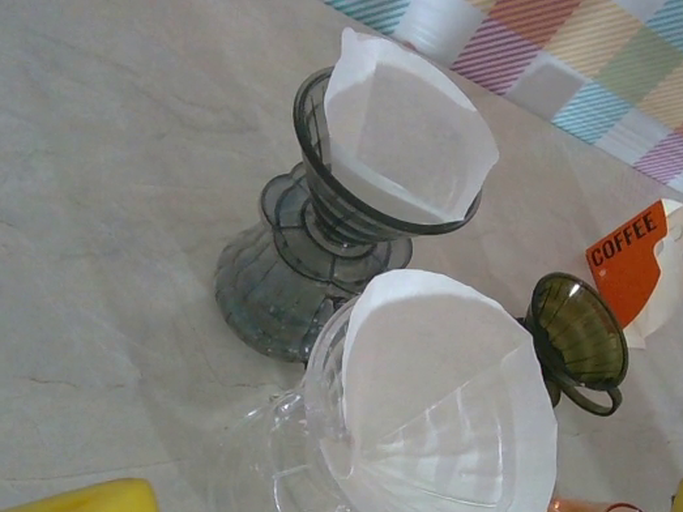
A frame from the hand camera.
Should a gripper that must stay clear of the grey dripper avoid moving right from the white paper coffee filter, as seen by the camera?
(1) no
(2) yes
1
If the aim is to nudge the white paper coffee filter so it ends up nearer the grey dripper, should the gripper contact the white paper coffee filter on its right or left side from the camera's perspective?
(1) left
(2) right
2
